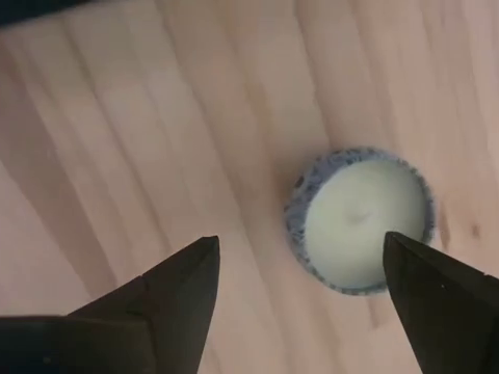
Q1. Operator question: how far should I jog the arm left/right and up/down to center on the candle bowl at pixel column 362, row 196, in centimeters?
A1. Right: 2.7 centimetres; up: 0.3 centimetres.

Q2. Forward distance along the gripper's pointing direction, fingertips to the candle bowl, in centimeters?
A2. 3.4 centimetres.

